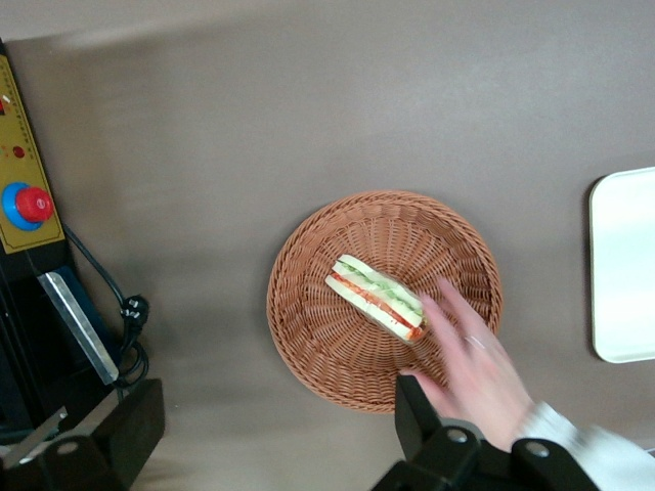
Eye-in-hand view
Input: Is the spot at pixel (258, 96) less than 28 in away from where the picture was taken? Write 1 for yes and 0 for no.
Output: 1
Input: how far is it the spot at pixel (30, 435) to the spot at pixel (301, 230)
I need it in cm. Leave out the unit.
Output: 37.2
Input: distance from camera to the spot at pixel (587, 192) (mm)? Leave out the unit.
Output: 513
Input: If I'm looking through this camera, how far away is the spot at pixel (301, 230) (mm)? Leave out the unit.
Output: 482
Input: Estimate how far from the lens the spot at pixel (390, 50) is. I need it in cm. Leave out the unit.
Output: 48.6
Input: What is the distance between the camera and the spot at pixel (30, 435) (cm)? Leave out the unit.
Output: 43.0
